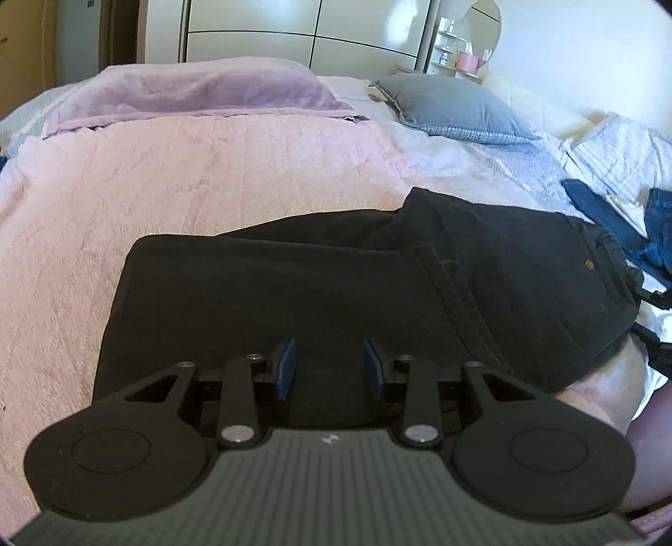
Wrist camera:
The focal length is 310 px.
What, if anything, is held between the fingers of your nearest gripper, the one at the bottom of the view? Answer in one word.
Nothing
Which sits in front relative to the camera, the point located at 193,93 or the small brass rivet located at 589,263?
The small brass rivet
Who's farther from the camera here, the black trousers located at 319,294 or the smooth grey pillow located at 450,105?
The smooth grey pillow
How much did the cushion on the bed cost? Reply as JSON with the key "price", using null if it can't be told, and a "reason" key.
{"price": null, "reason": "A photo can't show what the cushion cost."}
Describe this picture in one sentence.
A black garment, apparently trousers, lies partly folded on a bed with a pink cover, with pillows and a glossy pale cabinet behind it and your gripper in the foreground.
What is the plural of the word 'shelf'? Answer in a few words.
It is 'shelves'.
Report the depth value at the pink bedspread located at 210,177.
38.8cm
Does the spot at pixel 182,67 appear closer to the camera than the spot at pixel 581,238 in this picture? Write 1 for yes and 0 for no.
0
